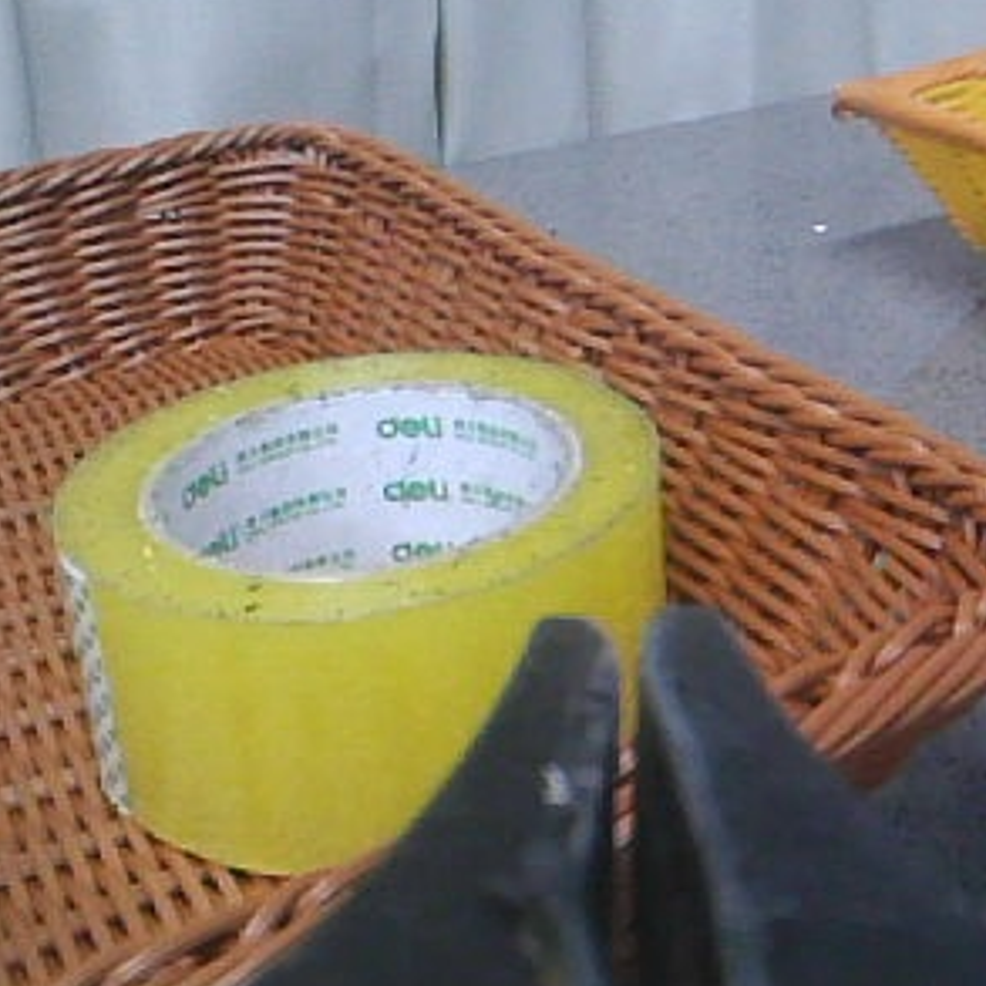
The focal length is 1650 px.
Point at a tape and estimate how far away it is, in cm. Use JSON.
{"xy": [294, 708], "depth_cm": 26.0}
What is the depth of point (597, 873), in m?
0.079
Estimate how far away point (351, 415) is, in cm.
33.9
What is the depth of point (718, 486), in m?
0.336
